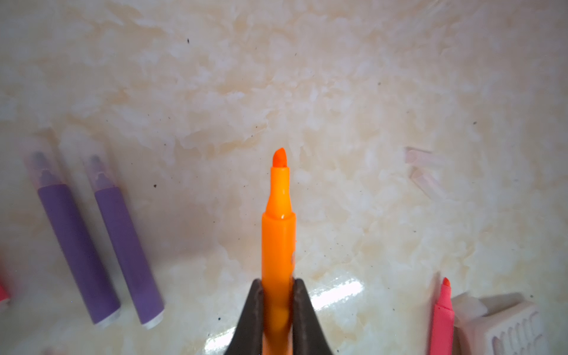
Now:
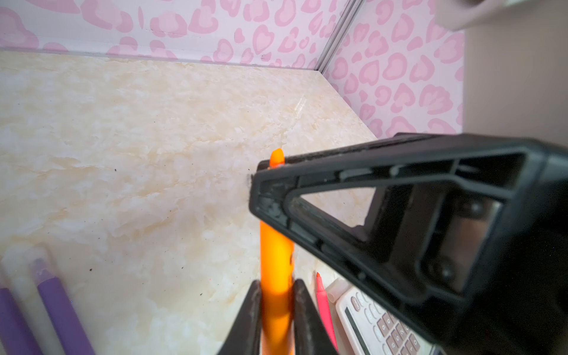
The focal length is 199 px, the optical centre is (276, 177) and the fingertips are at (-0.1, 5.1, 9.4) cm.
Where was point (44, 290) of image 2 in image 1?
[100, 201]
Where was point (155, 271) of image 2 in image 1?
[229, 210]
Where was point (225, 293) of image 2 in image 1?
[313, 265]
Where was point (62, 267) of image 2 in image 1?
[123, 173]
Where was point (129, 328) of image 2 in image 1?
[195, 273]
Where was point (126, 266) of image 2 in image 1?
[196, 193]
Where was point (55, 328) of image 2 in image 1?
[114, 250]
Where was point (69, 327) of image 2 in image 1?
[129, 256]
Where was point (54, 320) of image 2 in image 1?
[113, 242]
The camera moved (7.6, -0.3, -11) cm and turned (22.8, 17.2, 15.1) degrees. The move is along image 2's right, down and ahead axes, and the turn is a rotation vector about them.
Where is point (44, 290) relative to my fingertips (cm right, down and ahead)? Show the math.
In image 1: (100, 201)
Lens distortion: small
With the camera's turn undone = (100, 201) rotated by (-22.8, -17.2, -15.1) degrees = (-96, 432)
Parallax in y = 432 − 290 = 142 px
Pixels from centre = 432 − 177 = 255 px
Depth = (focal length × move down − pixels from centre × move ahead) / parallax = (199 × (-0.3) − 255 × (-11)) / 142 = (-59.7 − (-2805)) / 142 = 2745.3 / 142 = 19.3 cm
Right of the camera ≈ -22.7 cm
Down from the camera ≈ 10.3 cm
From the fingertips = (right, down, depth) − fingertips = (-22.7, 10.3, 19.3) − (-0.1, 5.1, 9.4) = (-22.6, 5.2, 9.9) cm
Between the fingers? no
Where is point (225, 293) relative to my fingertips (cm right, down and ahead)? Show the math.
In image 1: (313, 265)
Lens distortion: small
With the camera's turn undone = (313, 265) rotated by (-22.8, -17.2, -15.1) degrees = (295, 371)
Parallax in y = 371 − 293 = 78 px
Pixels from centre = 371 − 177 = 194 px
Depth = (focal length × move down − pixels from centre × move ahead) / parallax = (199 × (-0.3) − 194 × (-11)) / 78 = (-59.7 − (-2134)) / 78 = 2074.3 / 78 = 26.6 cm
Right of the camera ≈ -6.8 cm
Down from the camera ≈ 14.6 cm
From the fingertips = (right, down, depth) − fingertips = (-6.8, 14.6, 26.6) − (-0.1, 5.1, 9.4) = (-6.7, 9.5, 17.2) cm
Between the fingers? no
